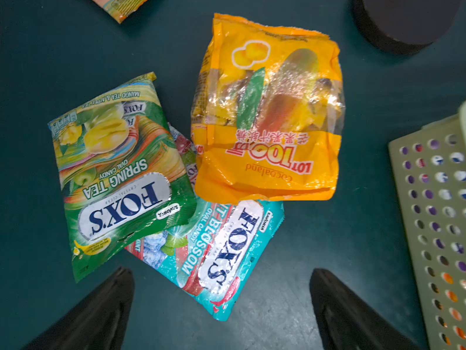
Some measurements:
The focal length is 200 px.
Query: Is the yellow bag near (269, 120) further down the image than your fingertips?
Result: No.
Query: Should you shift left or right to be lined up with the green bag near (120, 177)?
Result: Easy: left.
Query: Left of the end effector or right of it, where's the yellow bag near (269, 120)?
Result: Going by the photo, right.
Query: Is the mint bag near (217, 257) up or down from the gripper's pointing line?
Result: Shift down.
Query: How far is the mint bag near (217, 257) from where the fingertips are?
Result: roughly 109 millimetres
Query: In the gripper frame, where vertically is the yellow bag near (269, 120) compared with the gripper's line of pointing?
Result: You need 40 millimetres up.
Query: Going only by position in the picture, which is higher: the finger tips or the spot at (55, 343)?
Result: The finger tips are higher in the picture.
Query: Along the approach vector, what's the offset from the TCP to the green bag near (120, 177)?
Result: The green bag near (120, 177) is 106 millimetres ahead.
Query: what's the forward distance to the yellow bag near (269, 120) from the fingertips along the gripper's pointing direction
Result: Roughly 129 millimetres ahead of the tips.
